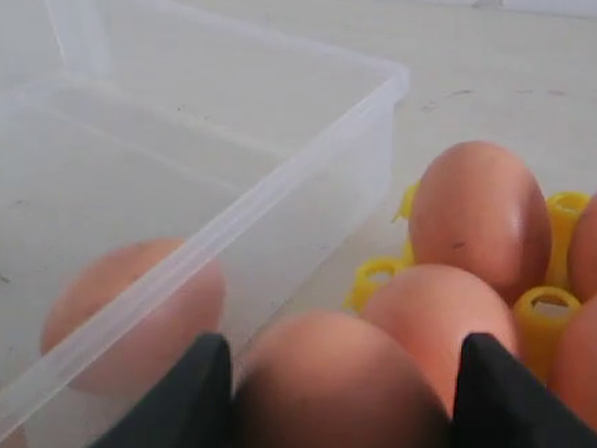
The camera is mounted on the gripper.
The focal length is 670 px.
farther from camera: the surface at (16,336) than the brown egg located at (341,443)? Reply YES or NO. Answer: YES.
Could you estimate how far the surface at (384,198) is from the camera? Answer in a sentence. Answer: Relative to the camera, the surface at (384,198) sits at a depth of 29.3 cm.
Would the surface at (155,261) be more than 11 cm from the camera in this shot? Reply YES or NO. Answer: YES.
